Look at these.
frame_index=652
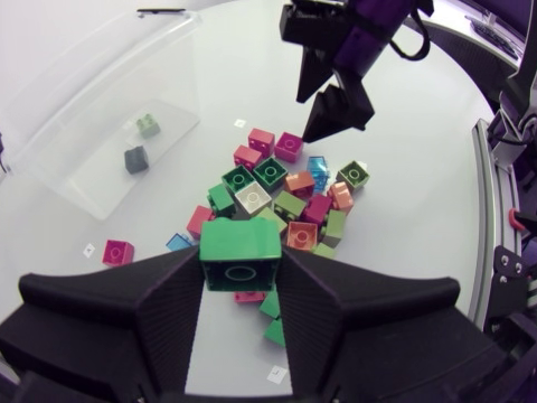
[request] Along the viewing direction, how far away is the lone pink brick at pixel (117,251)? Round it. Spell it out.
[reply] twenty-six centimetres
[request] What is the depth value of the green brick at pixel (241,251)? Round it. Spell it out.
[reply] ten centimetres
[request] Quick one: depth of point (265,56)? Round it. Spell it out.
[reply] forty-eight centimetres
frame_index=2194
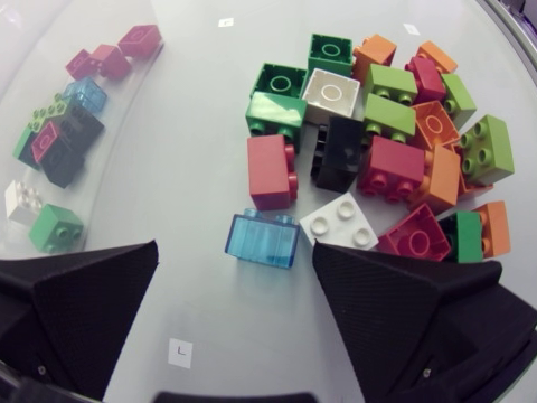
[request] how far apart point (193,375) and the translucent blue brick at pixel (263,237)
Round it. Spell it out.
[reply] ten centimetres
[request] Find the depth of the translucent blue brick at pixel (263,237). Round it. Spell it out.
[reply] eleven centimetres
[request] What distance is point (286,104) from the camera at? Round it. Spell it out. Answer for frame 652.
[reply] forty centimetres
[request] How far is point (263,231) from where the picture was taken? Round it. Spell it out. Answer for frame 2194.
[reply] twelve centimetres
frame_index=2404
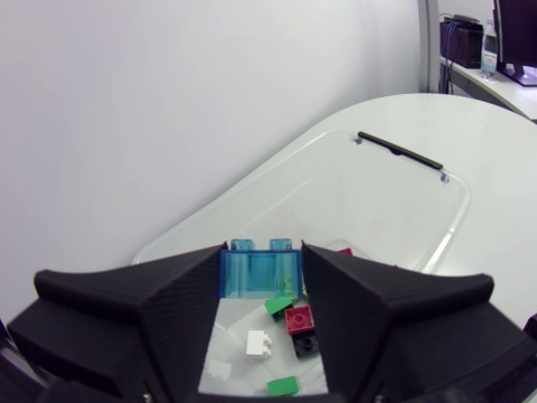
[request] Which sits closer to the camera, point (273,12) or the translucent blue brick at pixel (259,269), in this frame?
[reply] the translucent blue brick at pixel (259,269)
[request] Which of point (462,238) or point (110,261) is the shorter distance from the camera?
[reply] point (462,238)
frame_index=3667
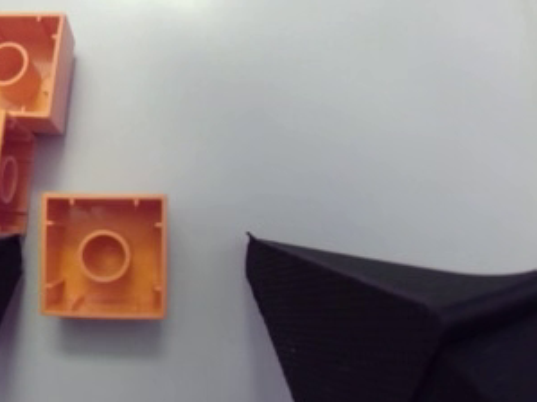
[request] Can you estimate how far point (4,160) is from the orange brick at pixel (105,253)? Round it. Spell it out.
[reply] four centimetres
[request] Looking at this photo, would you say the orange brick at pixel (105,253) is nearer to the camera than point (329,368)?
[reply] nope
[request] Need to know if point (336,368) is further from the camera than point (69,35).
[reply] nope
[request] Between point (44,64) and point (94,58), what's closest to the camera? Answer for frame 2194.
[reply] point (44,64)
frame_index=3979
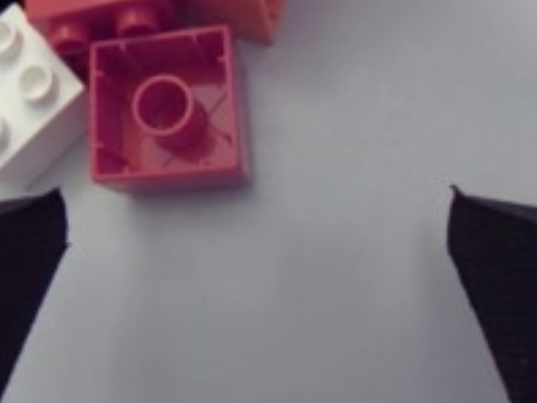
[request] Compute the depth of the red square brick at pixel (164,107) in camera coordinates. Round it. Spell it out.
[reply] fourteen centimetres
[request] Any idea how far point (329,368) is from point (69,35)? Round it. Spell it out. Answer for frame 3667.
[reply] eleven centimetres
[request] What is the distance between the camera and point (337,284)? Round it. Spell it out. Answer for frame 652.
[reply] six centimetres
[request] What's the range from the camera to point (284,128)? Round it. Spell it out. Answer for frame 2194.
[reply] thirteen centimetres
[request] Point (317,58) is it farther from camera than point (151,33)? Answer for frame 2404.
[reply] yep
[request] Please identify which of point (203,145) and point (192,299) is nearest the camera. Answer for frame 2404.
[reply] point (192,299)
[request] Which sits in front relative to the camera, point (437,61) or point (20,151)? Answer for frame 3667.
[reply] point (20,151)
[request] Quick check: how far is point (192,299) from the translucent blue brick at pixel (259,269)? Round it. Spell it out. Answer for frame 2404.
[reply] four centimetres
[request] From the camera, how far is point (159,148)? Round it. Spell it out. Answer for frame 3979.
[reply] fourteen centimetres
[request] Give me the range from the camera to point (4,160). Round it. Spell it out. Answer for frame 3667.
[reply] eight centimetres
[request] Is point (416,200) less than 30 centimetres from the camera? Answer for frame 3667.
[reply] yep
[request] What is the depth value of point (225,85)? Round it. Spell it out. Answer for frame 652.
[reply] forty-three centimetres
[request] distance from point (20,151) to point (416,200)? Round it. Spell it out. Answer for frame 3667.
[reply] thirteen centimetres
